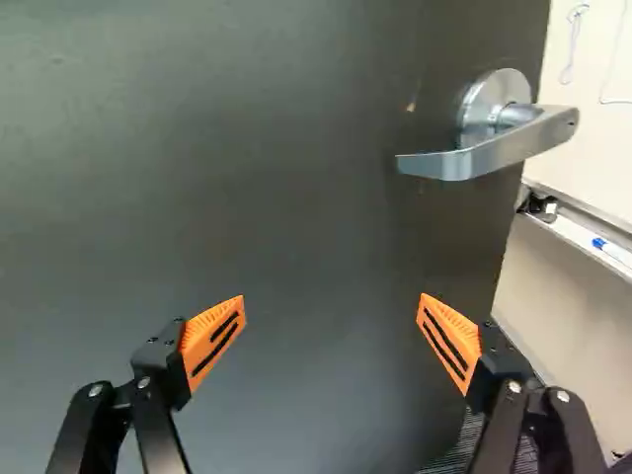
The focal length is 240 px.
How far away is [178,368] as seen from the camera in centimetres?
11.4

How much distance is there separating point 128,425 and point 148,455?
0.042 metres

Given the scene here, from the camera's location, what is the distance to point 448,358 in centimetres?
14.0

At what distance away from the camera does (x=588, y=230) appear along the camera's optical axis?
0.580 m

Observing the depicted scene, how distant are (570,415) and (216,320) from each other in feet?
0.576

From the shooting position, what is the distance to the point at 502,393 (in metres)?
0.099

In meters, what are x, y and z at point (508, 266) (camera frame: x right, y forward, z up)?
(0.795, 1.011, -0.079)

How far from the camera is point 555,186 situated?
65.8 centimetres

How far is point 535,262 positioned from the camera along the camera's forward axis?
34.64 inches

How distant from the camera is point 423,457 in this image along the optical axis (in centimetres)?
80.6

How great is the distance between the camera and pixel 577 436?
8.1 centimetres

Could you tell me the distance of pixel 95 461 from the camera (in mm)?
80

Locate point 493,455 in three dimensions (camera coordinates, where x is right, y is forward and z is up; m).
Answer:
(0.058, 0.078, -0.071)

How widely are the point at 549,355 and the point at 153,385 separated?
1.223m

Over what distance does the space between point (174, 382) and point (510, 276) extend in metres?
1.255

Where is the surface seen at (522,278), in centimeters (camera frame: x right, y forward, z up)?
(80.2, 94.1, -12.6)
